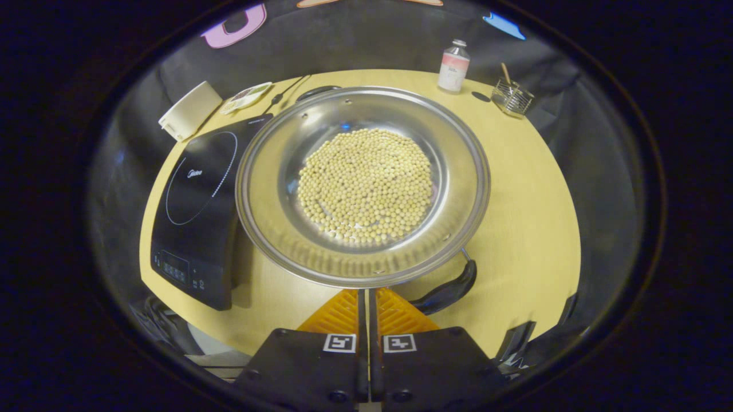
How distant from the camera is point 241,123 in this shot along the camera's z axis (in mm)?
223

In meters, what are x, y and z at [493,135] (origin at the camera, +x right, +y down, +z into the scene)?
(0.242, -0.162, 0.262)

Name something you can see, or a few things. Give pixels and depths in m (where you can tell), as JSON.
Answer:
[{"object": "table", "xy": [532, 206]}, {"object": "pot", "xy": [363, 183], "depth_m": 0.197}, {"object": "cooktop", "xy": [197, 200]}]

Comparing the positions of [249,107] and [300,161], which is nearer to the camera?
[300,161]

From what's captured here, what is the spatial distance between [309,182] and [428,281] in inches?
7.11

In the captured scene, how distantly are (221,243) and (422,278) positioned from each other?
0.22 metres

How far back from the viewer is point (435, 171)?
0.19 meters

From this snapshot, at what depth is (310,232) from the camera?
0.576ft

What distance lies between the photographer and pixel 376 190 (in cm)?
19.3

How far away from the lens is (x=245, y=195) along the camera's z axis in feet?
0.48

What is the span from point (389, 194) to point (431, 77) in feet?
1.56

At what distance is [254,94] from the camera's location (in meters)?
0.34

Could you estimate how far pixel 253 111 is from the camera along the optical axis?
316 millimetres

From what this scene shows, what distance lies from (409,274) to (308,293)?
0.12 metres

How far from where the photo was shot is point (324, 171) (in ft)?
0.67

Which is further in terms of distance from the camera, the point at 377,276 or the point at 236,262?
the point at 236,262

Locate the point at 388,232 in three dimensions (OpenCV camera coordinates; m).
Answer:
(0.020, 0.024, 0.175)

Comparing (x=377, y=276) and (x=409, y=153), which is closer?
(x=377, y=276)
